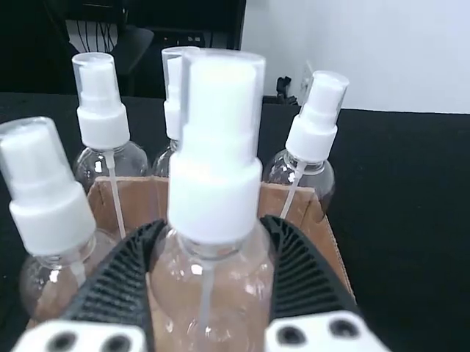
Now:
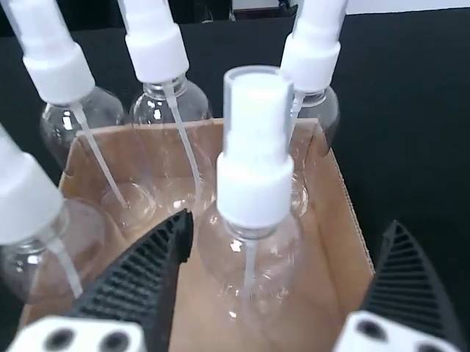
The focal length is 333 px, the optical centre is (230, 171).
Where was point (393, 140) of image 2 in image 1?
[378, 217]
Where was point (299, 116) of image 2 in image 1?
[299, 185]
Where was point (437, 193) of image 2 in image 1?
[418, 270]
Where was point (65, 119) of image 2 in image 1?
[97, 163]
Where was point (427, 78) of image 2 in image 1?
[407, 166]
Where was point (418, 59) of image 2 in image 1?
[400, 150]
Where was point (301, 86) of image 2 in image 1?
[303, 156]
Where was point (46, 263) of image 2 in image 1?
[67, 287]
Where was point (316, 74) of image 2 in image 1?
[316, 148]
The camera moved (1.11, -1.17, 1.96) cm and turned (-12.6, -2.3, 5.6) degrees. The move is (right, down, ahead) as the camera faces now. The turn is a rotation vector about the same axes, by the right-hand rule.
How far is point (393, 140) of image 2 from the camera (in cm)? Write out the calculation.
Same point in image 1: (378, 217)
Lens distortion: small
With the camera's turn undone = (378, 217) rotated by (12.6, 2.3, -5.6) degrees = (394, 128)
Parallax in y = 128 - 140 = -12 px
Pixels from centre = 128 - 171 = -43 px
Depth = (focal length * move down - pixels from centre * move ahead) / parallax = (333 * (-1.17) - (-43) * 1.96) / (-12) = (-389.61 - (-84.28)) / (-12) = -305.33 / (-12) = 25.4 cm
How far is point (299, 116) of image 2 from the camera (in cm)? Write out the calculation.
Same point in image 1: (299, 185)
Lens distortion: small
With the camera's turn undone = (299, 185) rotated by (12.6, 2.3, -5.6) degrees = (312, 103)
Parallax in x = 312 - 299 = 13 px
Pixels from centre = 312 - 230 = 82 px
Depth = (focal length * move right - pixels from centre * move ahead) / parallax = (333 * 1.11 - 82 * 1.96) / 13 = (369.63 - 160.72) / 13 = 208.91 / 13 = 16.1 cm
